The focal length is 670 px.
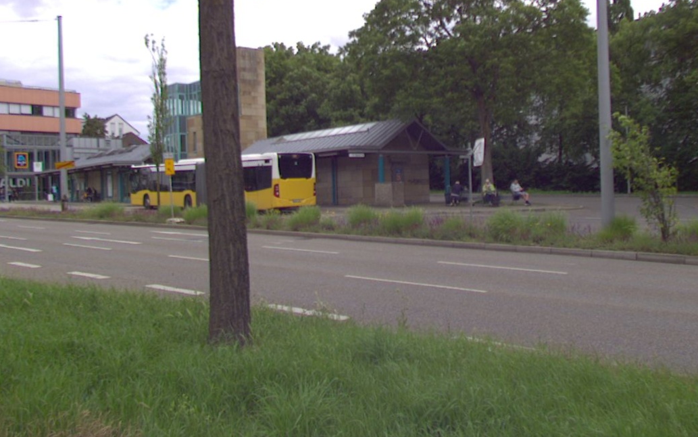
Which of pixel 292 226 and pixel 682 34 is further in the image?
pixel 682 34

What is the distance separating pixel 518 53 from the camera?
3682cm

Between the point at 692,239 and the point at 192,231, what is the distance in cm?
1841

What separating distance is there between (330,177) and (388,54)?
9795 millimetres

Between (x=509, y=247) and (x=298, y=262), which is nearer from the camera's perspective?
(x=298, y=262)

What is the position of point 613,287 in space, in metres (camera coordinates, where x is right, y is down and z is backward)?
(4.11, 1.04, -10.43)

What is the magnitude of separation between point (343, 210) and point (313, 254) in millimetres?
19287

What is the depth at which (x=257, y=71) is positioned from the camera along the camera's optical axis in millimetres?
52368

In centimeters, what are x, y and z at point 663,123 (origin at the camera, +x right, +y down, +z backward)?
(2107, -620, -4439)

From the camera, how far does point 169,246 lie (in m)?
19.6

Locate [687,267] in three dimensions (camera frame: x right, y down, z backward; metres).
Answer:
(6.63, 0.93, -13.08)

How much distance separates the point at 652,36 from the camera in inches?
1772

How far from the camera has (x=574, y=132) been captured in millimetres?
48250

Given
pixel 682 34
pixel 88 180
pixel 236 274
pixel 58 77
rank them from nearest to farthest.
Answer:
pixel 236 274, pixel 58 77, pixel 682 34, pixel 88 180

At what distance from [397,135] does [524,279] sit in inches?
1034

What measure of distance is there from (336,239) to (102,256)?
7.00 m

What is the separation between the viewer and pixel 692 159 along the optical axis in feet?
140

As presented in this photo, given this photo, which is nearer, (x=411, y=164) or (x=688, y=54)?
(x=411, y=164)

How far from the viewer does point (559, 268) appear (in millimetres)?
13155

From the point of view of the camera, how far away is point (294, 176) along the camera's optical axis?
111ft

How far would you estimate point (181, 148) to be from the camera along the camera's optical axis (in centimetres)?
5346

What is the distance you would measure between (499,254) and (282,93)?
60.0 m

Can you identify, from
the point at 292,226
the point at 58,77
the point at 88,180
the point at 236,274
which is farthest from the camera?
the point at 88,180
